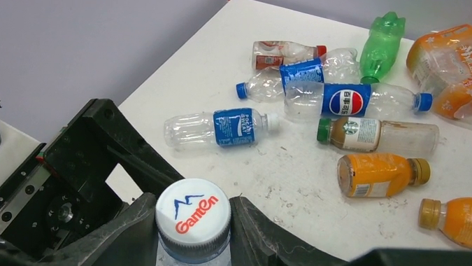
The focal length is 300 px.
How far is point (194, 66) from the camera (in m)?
0.730
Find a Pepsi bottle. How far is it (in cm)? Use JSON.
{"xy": [382, 101], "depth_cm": 51.0}
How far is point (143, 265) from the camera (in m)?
0.100
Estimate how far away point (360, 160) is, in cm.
44.2
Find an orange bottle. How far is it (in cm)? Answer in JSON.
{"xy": [464, 218], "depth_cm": 37.7}
